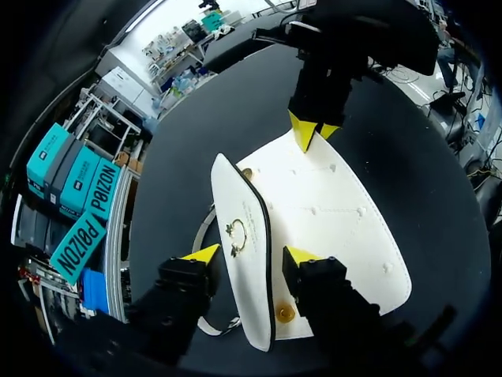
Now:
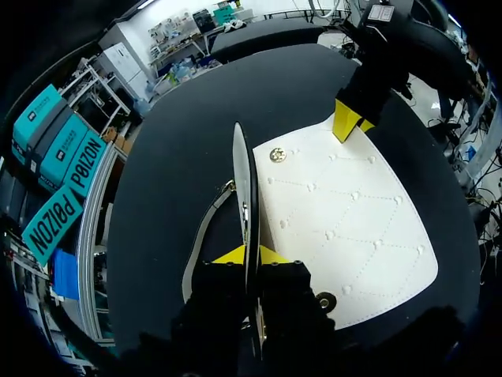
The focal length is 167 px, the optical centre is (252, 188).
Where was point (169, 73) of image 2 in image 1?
[172, 87]
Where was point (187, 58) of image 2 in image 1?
[186, 69]
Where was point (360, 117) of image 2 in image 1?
[315, 124]
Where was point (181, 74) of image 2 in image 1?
[184, 86]
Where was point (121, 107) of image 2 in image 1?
[130, 127]
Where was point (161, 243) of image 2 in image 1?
[169, 255]
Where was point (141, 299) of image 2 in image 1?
hidden
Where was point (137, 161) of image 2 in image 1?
[147, 183]
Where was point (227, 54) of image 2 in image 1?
[218, 64]
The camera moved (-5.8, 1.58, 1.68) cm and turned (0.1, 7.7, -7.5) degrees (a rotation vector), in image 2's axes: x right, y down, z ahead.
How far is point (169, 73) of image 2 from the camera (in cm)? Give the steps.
In image 1: (172, 87)
Lens distortion: too large to triangulate
Estimated depth ≈ 278.5 cm
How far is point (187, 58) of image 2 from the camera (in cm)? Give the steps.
In image 1: (186, 69)
Lens distortion: too large to triangulate
Estimated depth ≈ 286.7 cm
